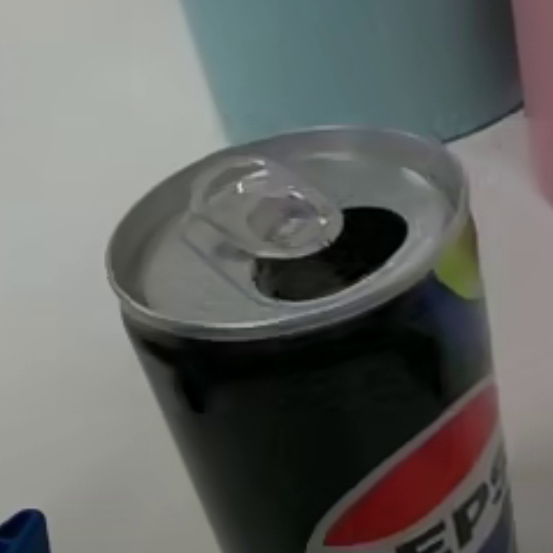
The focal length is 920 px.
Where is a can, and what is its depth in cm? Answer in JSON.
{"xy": [321, 352], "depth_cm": 11.4}
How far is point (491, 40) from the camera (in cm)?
34.4
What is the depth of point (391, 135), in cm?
14.5
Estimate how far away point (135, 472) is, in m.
0.24
